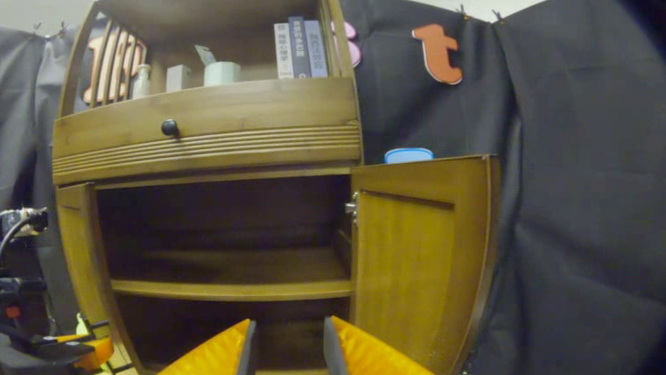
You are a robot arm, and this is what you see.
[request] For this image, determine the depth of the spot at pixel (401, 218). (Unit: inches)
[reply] Roughly 9.5 in
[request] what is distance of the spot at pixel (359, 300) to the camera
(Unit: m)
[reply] Roughly 0.348 m
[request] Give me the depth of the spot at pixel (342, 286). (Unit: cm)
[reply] Roughly 40.4 cm
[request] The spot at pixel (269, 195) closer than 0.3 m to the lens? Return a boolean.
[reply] False
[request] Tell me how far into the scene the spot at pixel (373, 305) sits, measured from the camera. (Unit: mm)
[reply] Roughly 298 mm
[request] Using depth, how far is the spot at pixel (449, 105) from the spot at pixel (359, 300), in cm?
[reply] Roughly 75.8 cm
